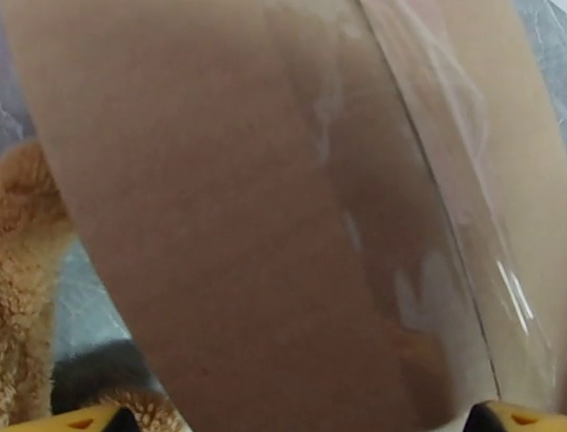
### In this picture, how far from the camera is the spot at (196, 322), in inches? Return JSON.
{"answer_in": 3.1}

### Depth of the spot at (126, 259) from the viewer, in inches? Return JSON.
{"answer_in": 3.0}

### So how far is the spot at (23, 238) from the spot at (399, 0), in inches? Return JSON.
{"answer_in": 5.6}

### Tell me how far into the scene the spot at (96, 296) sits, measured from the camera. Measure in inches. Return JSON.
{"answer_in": 8.6}

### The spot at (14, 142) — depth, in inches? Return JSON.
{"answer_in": 7.9}

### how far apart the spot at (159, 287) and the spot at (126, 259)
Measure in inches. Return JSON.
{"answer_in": 0.3}

